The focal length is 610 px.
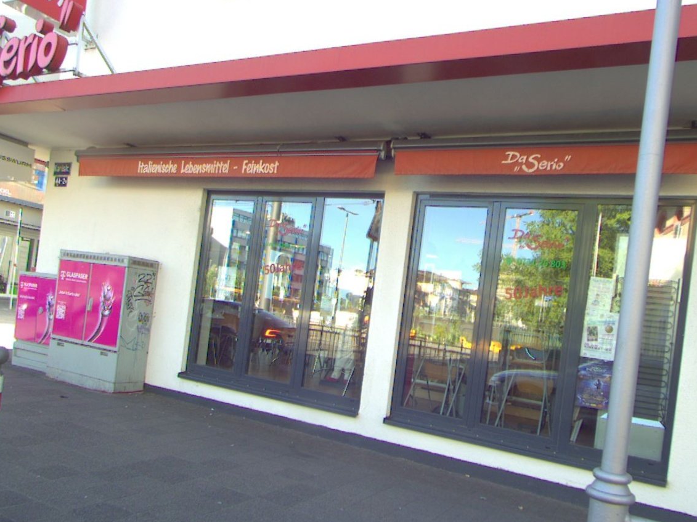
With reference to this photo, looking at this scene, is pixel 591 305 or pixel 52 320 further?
pixel 52 320

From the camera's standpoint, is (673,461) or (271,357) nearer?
(673,461)

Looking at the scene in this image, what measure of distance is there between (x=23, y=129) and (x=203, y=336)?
377cm

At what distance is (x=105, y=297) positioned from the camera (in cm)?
794

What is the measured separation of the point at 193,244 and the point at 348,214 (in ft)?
23.5

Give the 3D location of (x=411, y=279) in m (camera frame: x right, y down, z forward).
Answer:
(0.67, 0.19, 6.46)

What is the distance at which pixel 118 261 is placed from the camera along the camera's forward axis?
311 inches

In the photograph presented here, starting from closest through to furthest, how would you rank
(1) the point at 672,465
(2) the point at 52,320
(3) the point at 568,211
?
(1) the point at 672,465, (3) the point at 568,211, (2) the point at 52,320

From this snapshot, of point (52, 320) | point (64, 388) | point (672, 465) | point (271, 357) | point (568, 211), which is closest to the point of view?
point (672, 465)

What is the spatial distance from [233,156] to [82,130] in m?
2.39

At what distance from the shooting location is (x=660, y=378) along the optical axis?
5266 millimetres

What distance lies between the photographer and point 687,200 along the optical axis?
527cm

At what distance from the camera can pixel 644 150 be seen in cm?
202

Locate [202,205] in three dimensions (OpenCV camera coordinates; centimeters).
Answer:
(-190, -69, 804)

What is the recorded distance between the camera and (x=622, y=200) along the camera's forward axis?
5486 millimetres

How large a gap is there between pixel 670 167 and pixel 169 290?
7020 mm

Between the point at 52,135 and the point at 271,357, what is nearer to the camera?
the point at 52,135

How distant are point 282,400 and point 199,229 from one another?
100 inches

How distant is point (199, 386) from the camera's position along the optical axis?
302 inches

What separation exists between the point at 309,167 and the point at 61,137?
4227mm

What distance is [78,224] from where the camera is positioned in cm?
924

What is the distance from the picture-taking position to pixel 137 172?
8128 mm

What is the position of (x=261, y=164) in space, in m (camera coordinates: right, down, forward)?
(-0.99, -1.05, 7.09)
